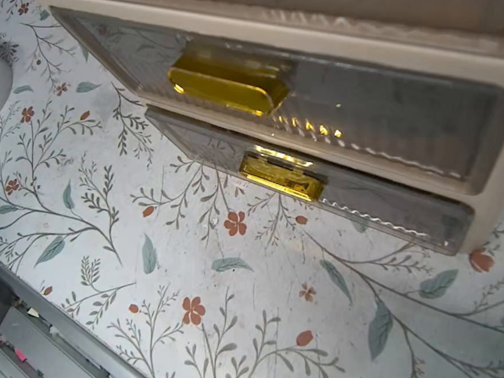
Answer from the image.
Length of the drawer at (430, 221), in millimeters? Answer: approx. 203 millimeters
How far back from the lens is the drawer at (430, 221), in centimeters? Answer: approx. 20 centimeters
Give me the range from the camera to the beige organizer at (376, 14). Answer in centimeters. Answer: approx. 11 centimeters
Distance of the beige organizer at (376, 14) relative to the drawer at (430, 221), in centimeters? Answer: approx. 12 centimeters
